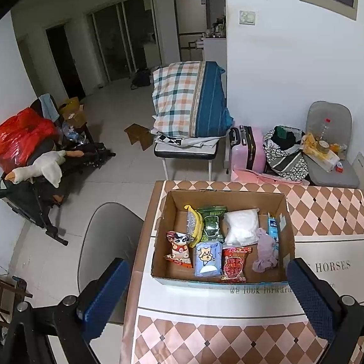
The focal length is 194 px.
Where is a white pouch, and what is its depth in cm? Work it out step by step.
Pixel: (241, 223)
Opposite edges: (239, 210), (241, 245)
Size in pixels = sqrt((241 - 239)^2 + (245 - 210)^2) = 35 px
True size: about 10.3 cm
Depth = focal length * true size / size in pixels = 194 * 10.3 / 35 = 57.1 cm
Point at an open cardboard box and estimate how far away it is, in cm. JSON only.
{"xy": [225, 198], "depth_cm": 56.1}
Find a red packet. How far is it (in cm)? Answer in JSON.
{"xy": [234, 263], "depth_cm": 48.9}
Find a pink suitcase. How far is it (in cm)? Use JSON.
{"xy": [247, 149], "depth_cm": 115.6}
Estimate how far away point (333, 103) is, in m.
1.014
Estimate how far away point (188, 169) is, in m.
1.748
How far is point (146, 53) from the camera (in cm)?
303.3
